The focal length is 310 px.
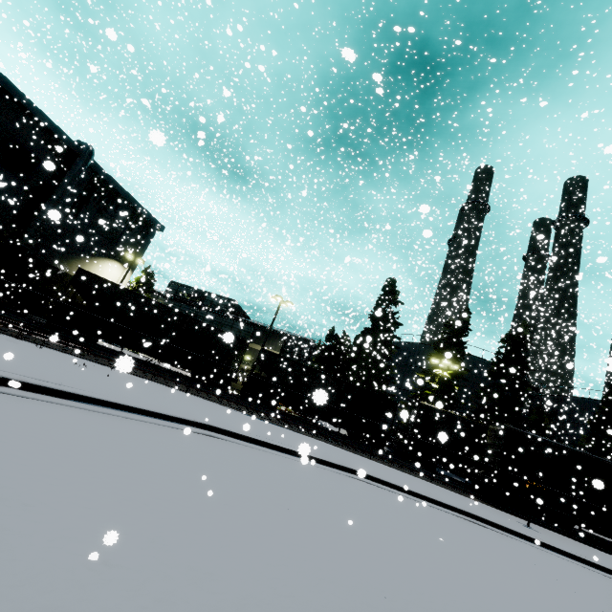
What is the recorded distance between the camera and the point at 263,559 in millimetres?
4121

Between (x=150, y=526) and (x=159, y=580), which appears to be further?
(x=150, y=526)

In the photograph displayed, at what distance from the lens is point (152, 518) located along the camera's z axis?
4074mm

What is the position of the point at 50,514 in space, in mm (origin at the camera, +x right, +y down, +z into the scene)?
(-2836, 2316, 3393)

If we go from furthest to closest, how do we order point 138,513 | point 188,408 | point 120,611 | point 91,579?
point 188,408 > point 138,513 > point 91,579 > point 120,611

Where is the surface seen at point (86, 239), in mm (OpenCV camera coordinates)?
(-23241, -7038, 32406)

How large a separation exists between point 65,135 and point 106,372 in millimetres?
26770

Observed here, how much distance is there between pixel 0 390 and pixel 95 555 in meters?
5.62

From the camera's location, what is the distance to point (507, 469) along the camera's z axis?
63.8ft

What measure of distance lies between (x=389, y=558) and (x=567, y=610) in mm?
4715

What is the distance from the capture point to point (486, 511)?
603 inches

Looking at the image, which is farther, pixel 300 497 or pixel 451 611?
pixel 300 497

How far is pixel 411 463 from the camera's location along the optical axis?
24.3m

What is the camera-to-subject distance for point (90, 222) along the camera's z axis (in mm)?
32406

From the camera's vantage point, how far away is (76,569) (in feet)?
9.22

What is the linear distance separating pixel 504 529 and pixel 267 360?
17.0 m

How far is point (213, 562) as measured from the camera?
3.66 m

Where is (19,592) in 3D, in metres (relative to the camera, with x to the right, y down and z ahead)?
(-2.25, 2.25, 2.40)

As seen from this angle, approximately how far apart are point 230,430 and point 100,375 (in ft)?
17.9

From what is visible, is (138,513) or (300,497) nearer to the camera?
(138,513)

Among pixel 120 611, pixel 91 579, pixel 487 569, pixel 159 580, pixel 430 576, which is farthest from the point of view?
pixel 487 569

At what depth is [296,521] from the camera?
5.80 meters

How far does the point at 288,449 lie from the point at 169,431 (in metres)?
4.80
